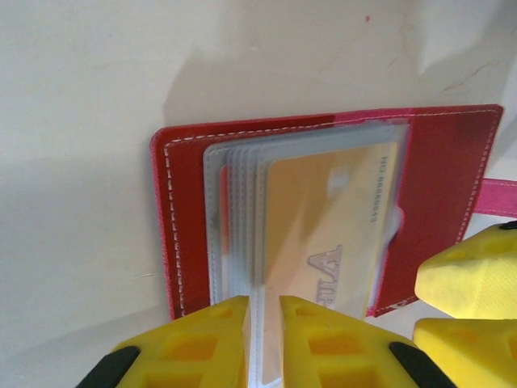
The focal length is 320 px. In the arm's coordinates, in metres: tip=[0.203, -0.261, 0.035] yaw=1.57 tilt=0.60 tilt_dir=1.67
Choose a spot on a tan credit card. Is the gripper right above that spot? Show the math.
Tan credit card: pixel (327, 197)
Going straight down, the gripper lands at: (253, 300)
Gap right in the picture ≈ 0.028 m
Gap up in the picture ≈ 0.028 m
Picture right, in the arm's axes = (cos(yaw), sin(yaw)) = (cos(1.57), sin(1.57)) = (0.001, 1.000)
Picture up, in the arm's axes = (-sin(yaw), cos(yaw)) = (-1.000, 0.001)
Move = gap right × picture right + gap up × picture up = 0.028 × (0.001, 1.000) + 0.028 × (-1.000, 0.001) = (-0.028, 0.028) m
Goal = tip + move = (0.203, -0.261) + (-0.028, 0.028) = (0.175, -0.233) m
Distance to move = √((-0.028)² + 0.028²) = 0.040 m
Lined up (within 0.02 m)? 0.040 ≥ 0.02, so no
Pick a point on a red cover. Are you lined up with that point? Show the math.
Red cover: pixel (451, 137)
Going straight down, the gripper lands at: (253, 300)
Gap right in the picture ≈ 0.109 m
Gap up in the picture ≈ 0.035 m
Picture right, in the arm's axes = (cos(yaw), sin(yaw)) = (cos(1.57), sin(1.57)) = (0.001, 1.000)
Picture up, in the arm's axes = (-sin(yaw), cos(yaw)) = (-1.000, 0.001)
Move = gap right × picture right + gap up × picture up = 0.109 × (0.001, 1.000) + 0.035 × (-1.000, 0.001) = (-0.035, 0.109) m
Goal = tip + move = (0.203, -0.261) + (-0.035, 0.109) = (0.168, -0.152) m
Distance to move = √((-0.035)² + 0.109²) = 0.114 m
Lined up (within 0.02 m)? 0.114 ≥ 0.02, so no
